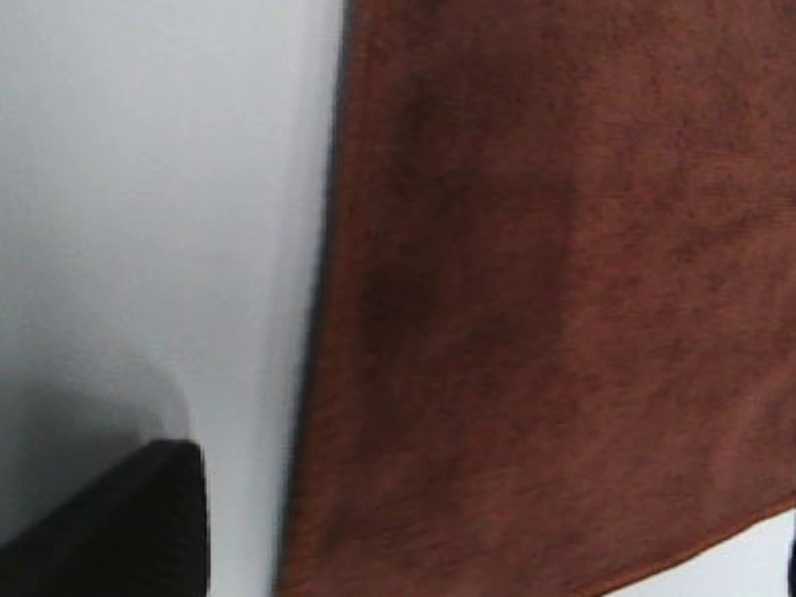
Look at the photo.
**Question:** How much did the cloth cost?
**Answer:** Can't tell from the photo.

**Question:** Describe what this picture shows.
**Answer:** A close-up of a reddish-brown cloth lying on a pale, plain surface, with a dark gripper finger at the lower left.

**Question:** remaining gripper advance to the towel seen at column 711, row 201 (centimeters)? No need to be exact. Spell it out.
**Answer:** Eight centimetres.

